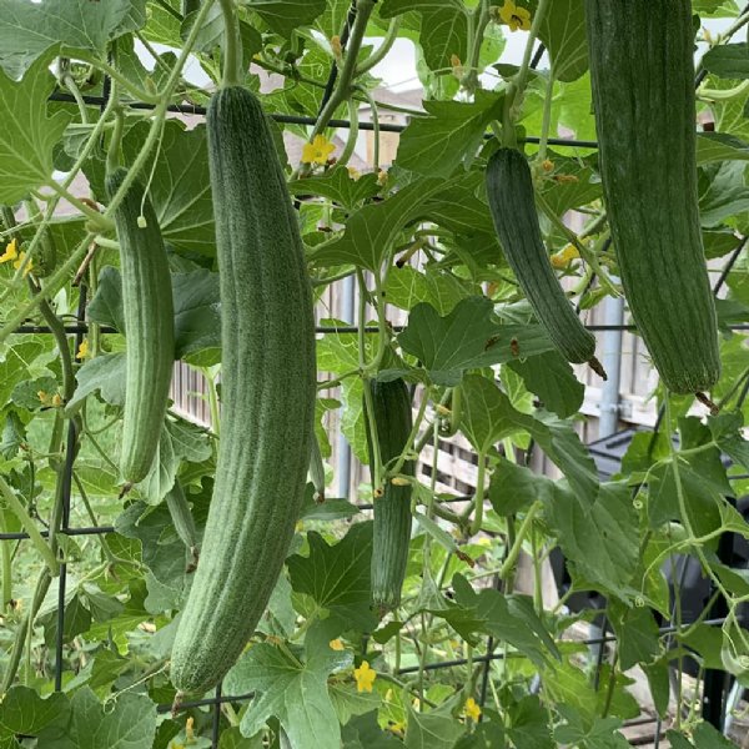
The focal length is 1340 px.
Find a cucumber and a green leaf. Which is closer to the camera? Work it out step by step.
Cucumber: at (251, 396), depth ≈ 83.8 cm
Green leaf: at (467, 340), depth ≈ 108.7 cm
Comparison: 83.8 < 108.7
Answer: cucumber
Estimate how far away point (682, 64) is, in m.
0.791
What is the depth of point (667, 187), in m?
0.785
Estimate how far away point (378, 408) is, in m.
1.145
